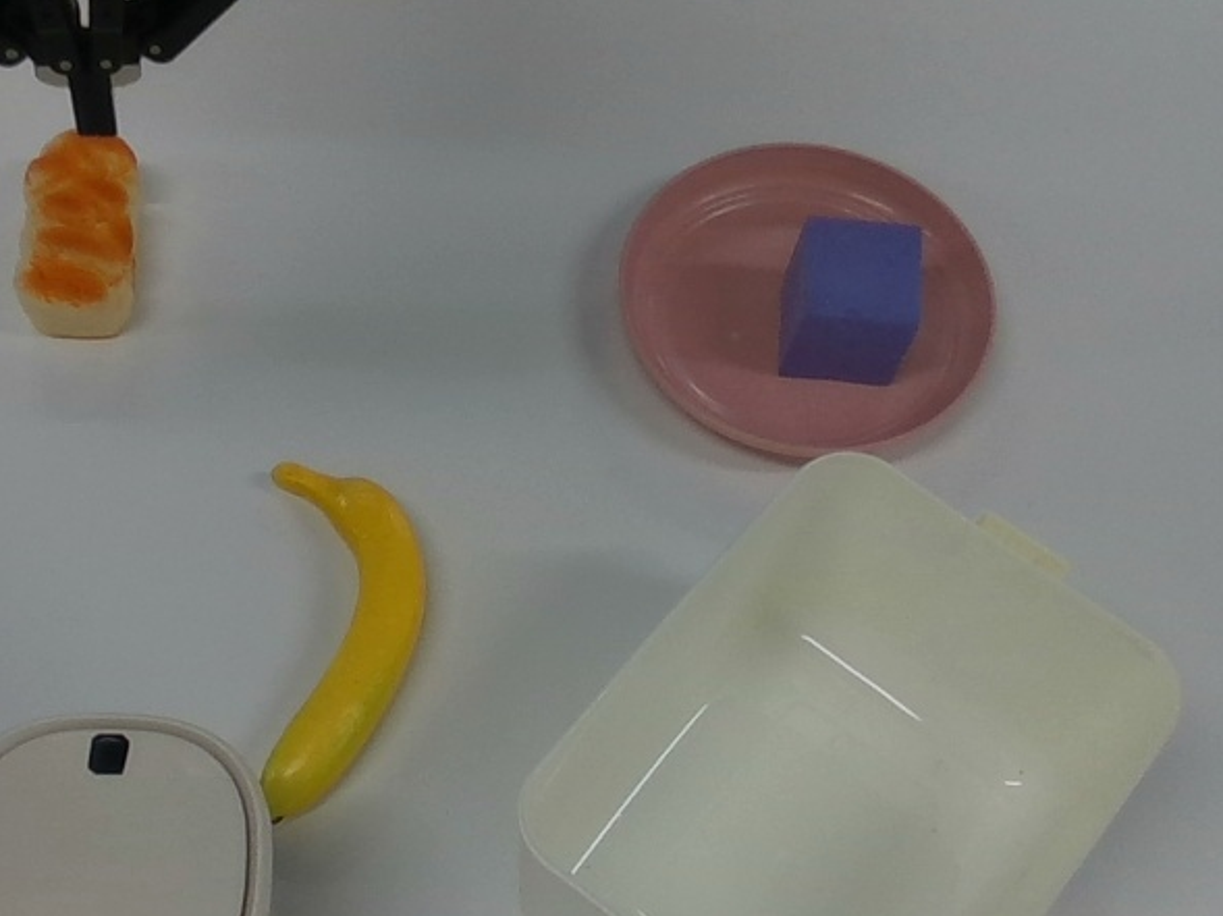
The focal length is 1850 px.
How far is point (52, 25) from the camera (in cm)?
63.0
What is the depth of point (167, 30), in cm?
64.2
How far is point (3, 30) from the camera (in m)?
0.638
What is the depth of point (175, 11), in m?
0.634
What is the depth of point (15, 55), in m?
0.648
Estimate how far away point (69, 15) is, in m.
0.658
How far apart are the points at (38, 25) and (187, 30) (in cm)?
5.1
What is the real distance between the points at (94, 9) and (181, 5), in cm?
3.0
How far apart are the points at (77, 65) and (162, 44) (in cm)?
3.5
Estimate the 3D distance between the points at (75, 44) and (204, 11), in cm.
5.4
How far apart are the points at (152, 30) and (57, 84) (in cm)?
4.9
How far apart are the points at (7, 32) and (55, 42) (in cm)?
1.6
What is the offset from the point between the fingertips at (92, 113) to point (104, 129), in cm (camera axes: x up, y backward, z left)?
-0.8, 0.7, -0.6
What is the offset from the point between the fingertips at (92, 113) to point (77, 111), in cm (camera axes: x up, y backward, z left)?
-0.5, 1.8, 0.2
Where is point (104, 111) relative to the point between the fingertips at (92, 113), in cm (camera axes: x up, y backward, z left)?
-0.4, 1.7, -0.7
